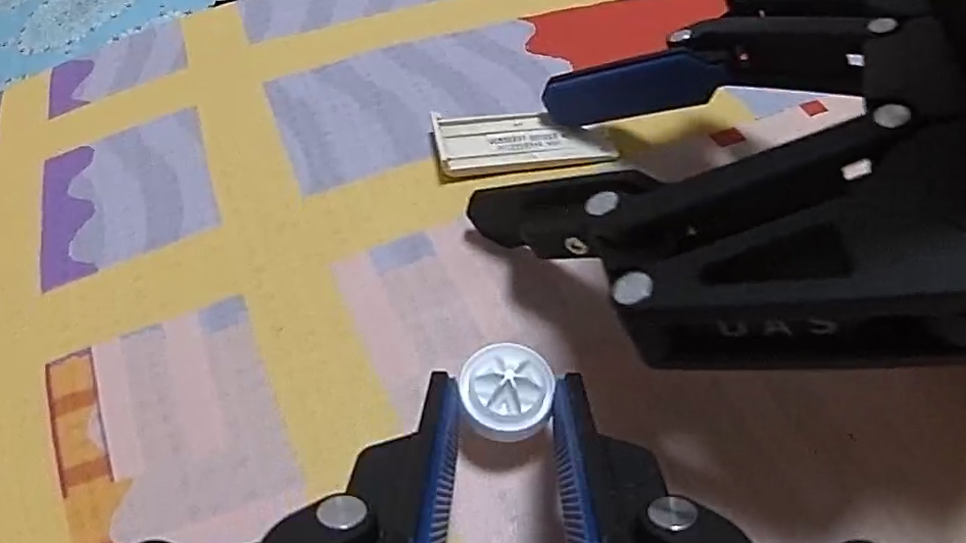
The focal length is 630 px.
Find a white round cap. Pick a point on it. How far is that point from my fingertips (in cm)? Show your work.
Where the fingertips would meet: at (502, 403), depth ≈ 13.1 cm
White round cap: at (505, 382), depth ≈ 12.4 cm
Ahead = object depth - fingertip depth = 12.4 - 13.1 = -0.7 cm
Right of the fingertips ≈ 0.1 cm
Down from the fingertips ≈ -0.6 cm
Total distance = √(ahead² + right² + down²) = √((-0.7)² + 0.1² + (-0.6)²) = 0.9 cm
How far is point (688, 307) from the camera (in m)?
0.096
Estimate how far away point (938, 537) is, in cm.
12.2
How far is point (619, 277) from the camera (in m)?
0.119
